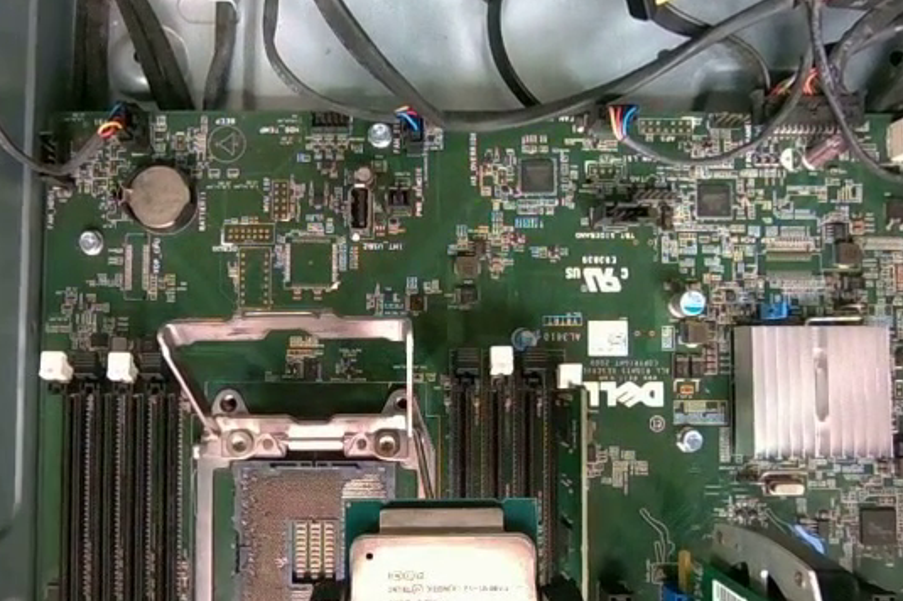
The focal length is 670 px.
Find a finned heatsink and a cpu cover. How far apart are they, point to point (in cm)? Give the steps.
Finned heatsink: at (812, 389), depth ≈ 20.3 cm
Cpu cover: at (294, 324), depth ≈ 21.4 cm
Gap in the image plane ≈ 16.1 cm
Depth gap = 21.4 - 20.3 = 1.1 cm
Straight-line distance = √(gap in the image plane² + depth gap²) = √(16.1² + 1.1²) = 16.1 cm
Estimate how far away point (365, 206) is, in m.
0.205
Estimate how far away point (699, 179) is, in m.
0.219
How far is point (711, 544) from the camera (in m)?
0.214
